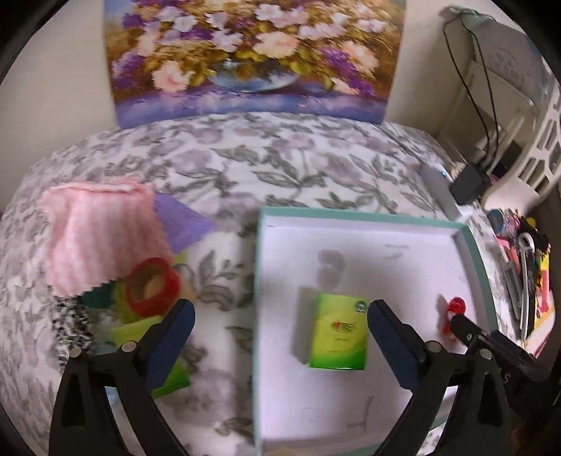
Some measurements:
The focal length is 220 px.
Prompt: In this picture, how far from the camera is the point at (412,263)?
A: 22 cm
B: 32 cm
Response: A

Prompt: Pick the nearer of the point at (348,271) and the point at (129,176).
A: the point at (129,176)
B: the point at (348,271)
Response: B

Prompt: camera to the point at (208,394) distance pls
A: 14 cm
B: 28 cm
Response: A

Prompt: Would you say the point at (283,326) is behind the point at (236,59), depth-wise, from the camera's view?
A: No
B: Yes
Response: A

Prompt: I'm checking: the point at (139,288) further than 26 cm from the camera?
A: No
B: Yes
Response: A

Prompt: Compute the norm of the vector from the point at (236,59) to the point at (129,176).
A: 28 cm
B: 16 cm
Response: A

